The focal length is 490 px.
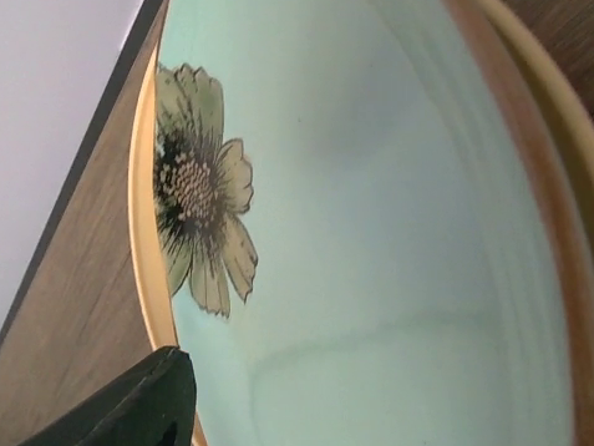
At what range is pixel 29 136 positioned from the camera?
13.11 inches

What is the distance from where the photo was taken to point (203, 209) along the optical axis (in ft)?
0.644

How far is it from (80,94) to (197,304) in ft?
0.621

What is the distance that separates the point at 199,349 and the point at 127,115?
139mm

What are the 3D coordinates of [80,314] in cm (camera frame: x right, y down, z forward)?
(-15.3, 6.4, 35.9)

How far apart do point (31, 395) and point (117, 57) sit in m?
0.326

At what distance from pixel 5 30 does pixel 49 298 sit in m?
0.214

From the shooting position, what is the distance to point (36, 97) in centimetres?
30.8

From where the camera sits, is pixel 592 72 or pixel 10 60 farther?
pixel 10 60

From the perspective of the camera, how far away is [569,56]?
116mm

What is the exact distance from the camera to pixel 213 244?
0.644 ft

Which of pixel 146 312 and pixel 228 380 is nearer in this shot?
pixel 228 380

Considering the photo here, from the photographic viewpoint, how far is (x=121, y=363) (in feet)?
1.061

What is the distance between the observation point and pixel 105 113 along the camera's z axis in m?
0.323

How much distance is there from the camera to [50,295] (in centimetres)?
39.4

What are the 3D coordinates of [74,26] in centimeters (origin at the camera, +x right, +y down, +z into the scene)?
(-12.5, -11.0, 27.6)

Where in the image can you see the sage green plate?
[375, 275]

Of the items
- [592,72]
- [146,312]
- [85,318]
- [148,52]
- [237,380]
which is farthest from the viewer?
[85,318]
